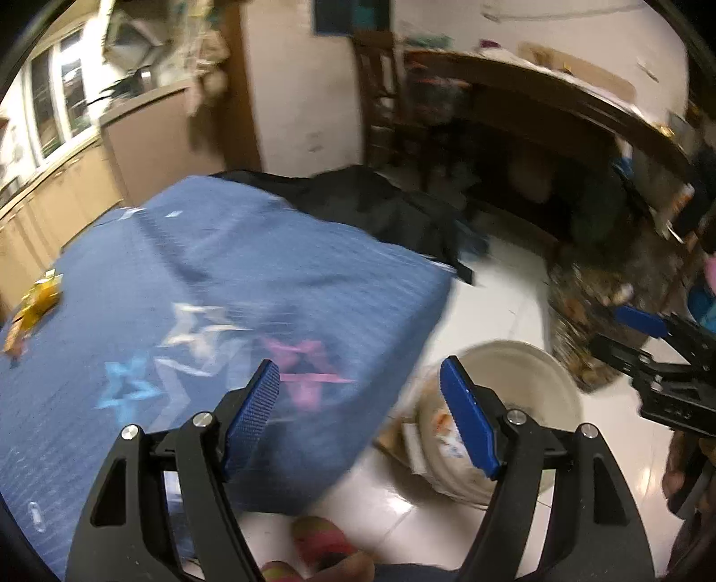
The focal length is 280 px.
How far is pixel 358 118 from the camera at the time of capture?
1.30 m

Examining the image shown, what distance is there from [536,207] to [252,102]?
125.4 centimetres

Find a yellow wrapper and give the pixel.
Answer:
(35,305)

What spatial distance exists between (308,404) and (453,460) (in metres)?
0.36

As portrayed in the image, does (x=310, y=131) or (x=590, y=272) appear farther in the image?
(x=310, y=131)

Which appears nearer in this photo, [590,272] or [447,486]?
[447,486]

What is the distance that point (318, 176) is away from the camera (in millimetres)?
1168

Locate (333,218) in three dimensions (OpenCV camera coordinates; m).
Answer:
(-0.086, -0.252, 0.860)

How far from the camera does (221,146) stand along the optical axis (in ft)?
3.39

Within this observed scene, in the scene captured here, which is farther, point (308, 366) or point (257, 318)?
point (257, 318)

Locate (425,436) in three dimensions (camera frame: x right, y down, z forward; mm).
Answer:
(82, 175, 304)

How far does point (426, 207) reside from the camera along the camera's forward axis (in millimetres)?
918

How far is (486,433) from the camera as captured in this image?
68 millimetres

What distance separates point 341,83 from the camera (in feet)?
3.50

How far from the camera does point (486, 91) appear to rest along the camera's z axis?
0.57m

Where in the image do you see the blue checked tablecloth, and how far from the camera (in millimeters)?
(223, 268), 321 millimeters

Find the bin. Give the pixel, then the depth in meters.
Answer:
(528, 358), 0.380 meters

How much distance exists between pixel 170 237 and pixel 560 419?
69.0cm

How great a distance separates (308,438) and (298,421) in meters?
0.02

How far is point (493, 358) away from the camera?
1.358 feet
